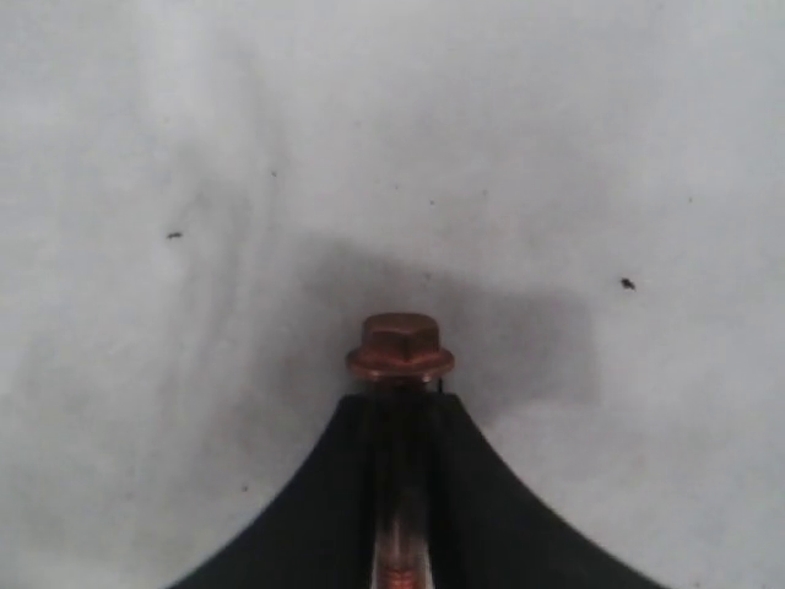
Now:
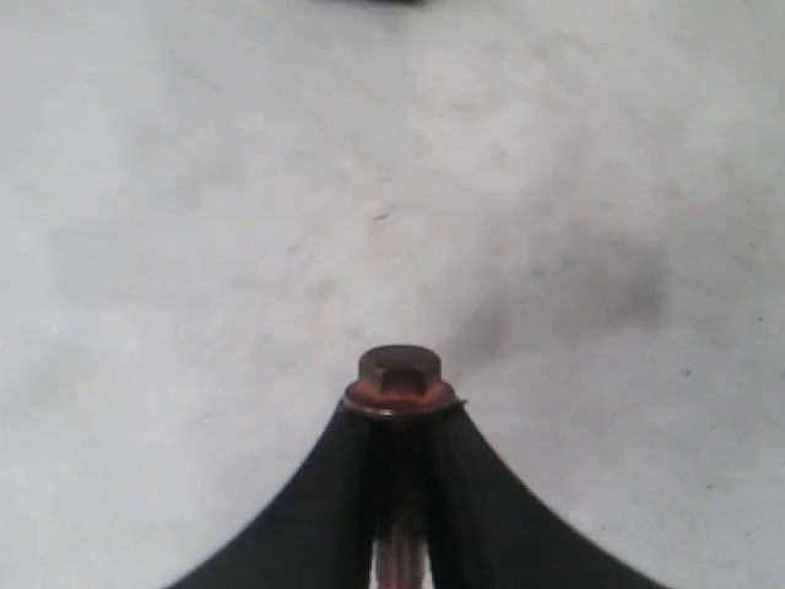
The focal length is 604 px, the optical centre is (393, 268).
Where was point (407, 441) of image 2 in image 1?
moved
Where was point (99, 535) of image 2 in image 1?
out of view
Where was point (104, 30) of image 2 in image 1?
out of view
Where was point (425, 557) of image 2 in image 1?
moved
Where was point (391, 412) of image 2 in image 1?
moved
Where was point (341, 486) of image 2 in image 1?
on the gripper
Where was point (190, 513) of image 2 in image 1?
out of view
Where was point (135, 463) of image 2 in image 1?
out of view
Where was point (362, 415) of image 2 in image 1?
on the gripper
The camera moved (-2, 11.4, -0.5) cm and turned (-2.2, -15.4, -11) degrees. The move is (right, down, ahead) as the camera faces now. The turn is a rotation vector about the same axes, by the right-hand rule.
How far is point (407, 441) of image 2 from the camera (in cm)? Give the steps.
In image 1: it moved, so can't triangulate
Depth by eye ≈ 9.7 cm
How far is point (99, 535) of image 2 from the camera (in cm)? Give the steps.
In image 1: out of view, so can't triangulate
Depth by eye ≈ 17.4 cm
